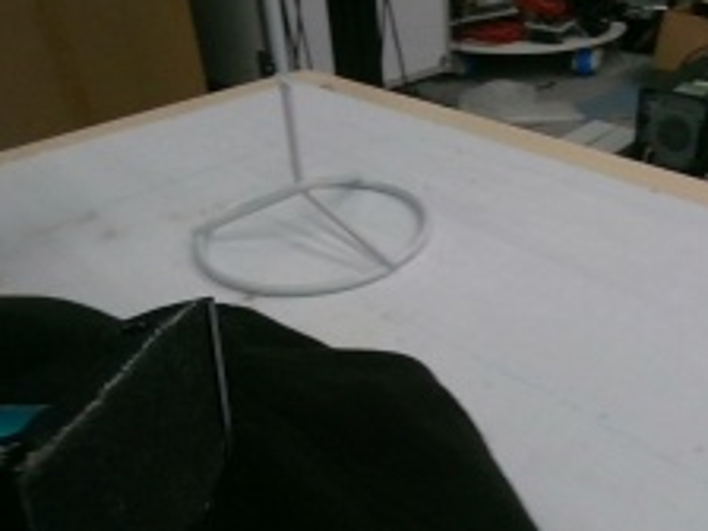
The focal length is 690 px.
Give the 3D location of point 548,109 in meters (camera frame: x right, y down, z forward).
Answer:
(0.701, -0.564, 2.427)

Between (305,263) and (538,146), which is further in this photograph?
(538,146)

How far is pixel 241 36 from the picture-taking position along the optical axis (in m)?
2.214

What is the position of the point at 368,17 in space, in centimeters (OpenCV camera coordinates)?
(3.4, -49.3, 140.3)

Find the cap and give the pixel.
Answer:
(260, 504)

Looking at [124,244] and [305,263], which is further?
[124,244]

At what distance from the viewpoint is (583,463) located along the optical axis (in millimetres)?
240

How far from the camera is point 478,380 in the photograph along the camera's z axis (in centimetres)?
28.8

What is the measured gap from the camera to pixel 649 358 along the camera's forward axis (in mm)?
285

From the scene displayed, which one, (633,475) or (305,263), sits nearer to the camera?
(633,475)

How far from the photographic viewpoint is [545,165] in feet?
1.551

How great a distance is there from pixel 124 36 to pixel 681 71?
1.356 m

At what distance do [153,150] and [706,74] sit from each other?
4.571 feet

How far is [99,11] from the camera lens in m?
1.763

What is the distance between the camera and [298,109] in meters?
0.628

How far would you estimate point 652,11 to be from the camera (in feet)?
9.415

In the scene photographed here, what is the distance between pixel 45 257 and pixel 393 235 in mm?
201

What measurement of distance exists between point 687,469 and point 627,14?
10.276 ft
